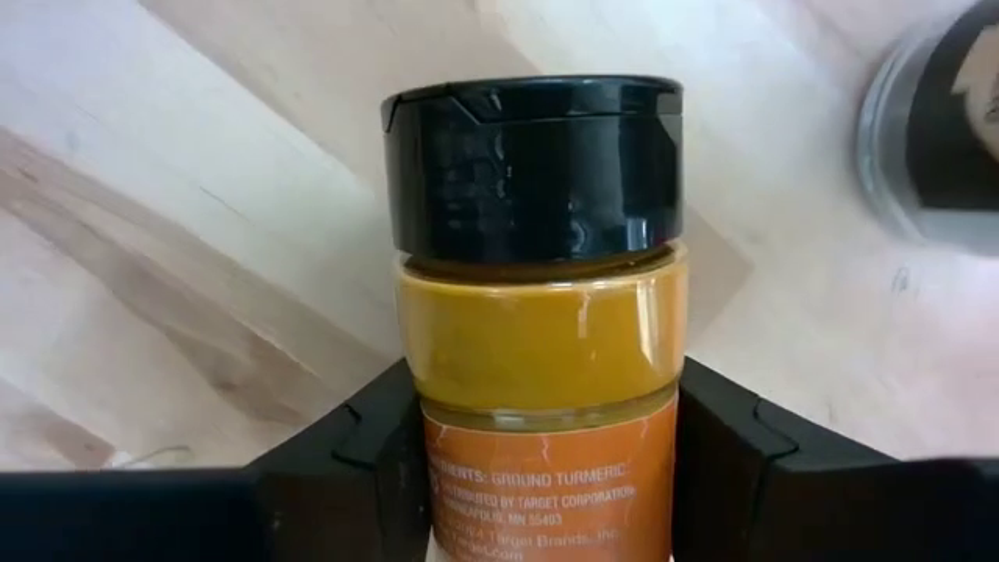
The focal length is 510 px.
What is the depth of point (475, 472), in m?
0.07
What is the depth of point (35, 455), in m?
0.12
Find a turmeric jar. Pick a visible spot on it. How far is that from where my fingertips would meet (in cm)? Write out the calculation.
Where the fingertips would meet: pixel (546, 363), depth ≈ 10.9 cm
Turmeric jar: pixel (533, 161), depth ≈ 6.1 cm
Ahead = object depth - fingertip depth = 6.1 - 10.9 = -4.8 cm
Right of the fingertips ≈ -0.6 cm
Down from the fingertips ≈ -3.2 cm
Distance = sqrt(ahead^2 + right^2 + down^2) = sqrt((-4.8)^2 + (-0.6)^2 + (-3.2)^2) = 5.8 cm
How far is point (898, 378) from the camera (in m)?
0.13
